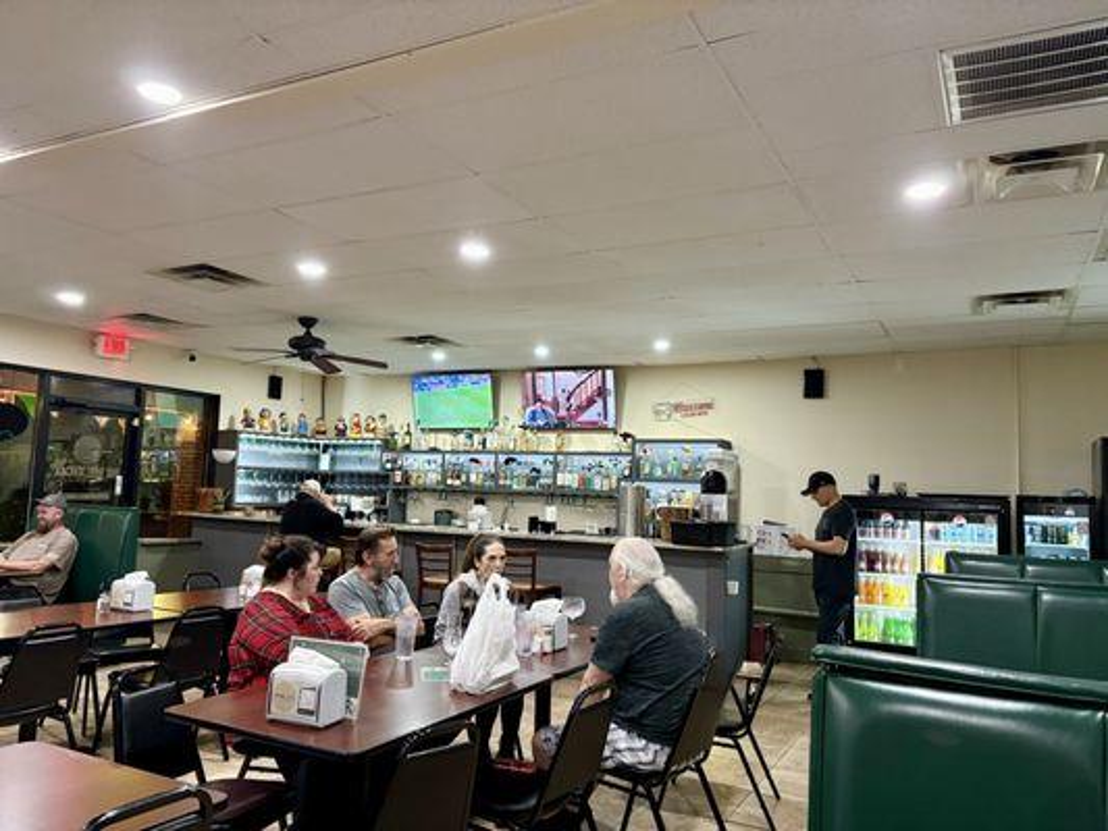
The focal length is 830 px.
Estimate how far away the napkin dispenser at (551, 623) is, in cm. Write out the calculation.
Opposite edges: (551, 597), (552, 650)
Physical span ≈ 25.2 cm
Span in pixels = √((552 − 551)² + (650 − 597)²) = 53 px
Distance = focal length × physical span ÷ span in pixels = 830 × 25.2 ÷ 53 = 394.6 cm
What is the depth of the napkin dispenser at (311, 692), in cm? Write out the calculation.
Opposite edges: (266, 687), (347, 687)
Physical span ≈ 25.0 cm
Span in pixels = 347 − 266 = 81 px
Distance = focal length × physical span ÷ span in pixels = 830 × 25.0 ÷ 81 = 256.2 cm
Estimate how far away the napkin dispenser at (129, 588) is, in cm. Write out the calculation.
Opposite edges: (109, 591), (155, 591)
Physical span ≈ 26.2 cm
Span in pixels = 155 − 109 = 46 px
Distance = focal length × physical span ÷ span in pixels = 830 × 26.2 ÷ 46 = 472.7 cm
